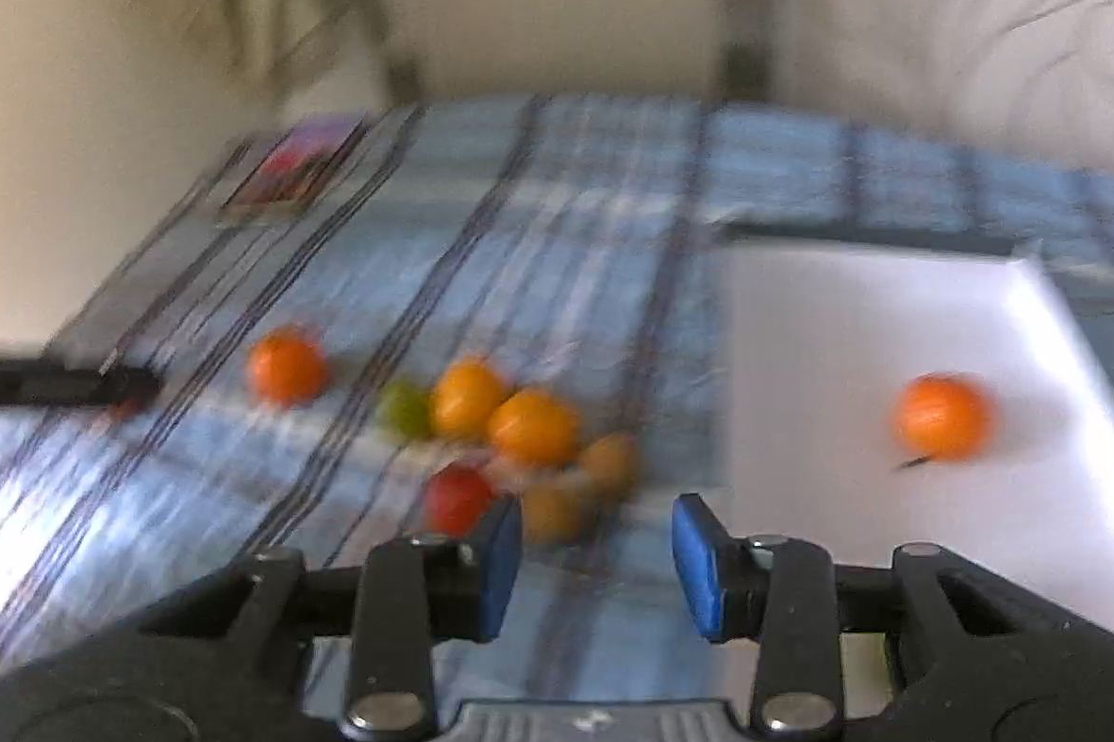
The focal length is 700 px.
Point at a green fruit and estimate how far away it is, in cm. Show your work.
Pixel: (403, 412)
Endpoints: (404, 380), (404, 440)
Size in the image = 440 - 380 = 60 px
Physical size ≈ 2.6 cm
Distance from the camera = focal length × physical size / size in the image = 700 × 2.6 / 60 = 30.3 cm
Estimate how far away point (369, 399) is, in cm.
32.0
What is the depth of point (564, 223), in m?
0.42
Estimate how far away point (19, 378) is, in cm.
19.7
